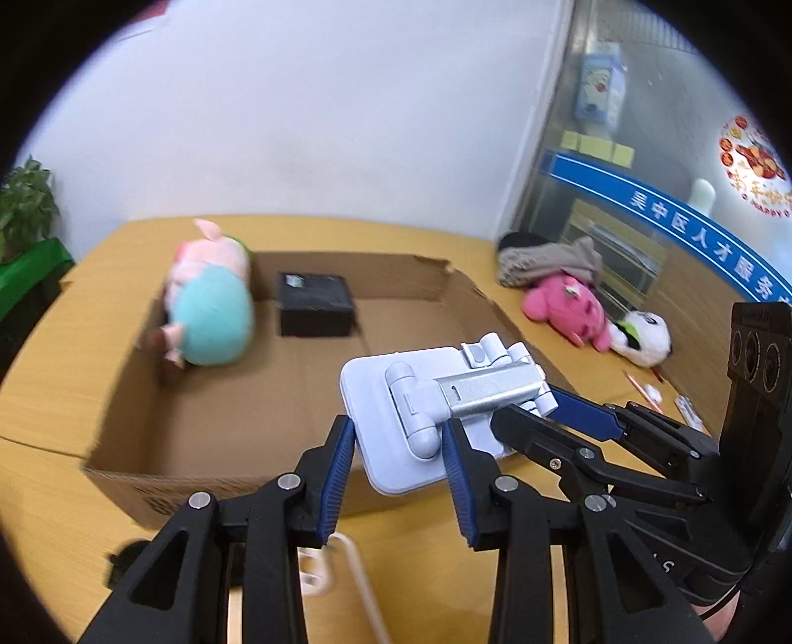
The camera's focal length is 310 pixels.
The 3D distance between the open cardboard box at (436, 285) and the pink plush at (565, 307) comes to 27.3cm.
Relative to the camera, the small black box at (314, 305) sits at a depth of 36.3cm.
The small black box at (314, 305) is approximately 9.9cm in width.
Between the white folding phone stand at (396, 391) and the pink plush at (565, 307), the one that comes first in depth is the white folding phone stand.
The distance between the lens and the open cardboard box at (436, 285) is 52.3cm.
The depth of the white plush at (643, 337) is 53.2cm.
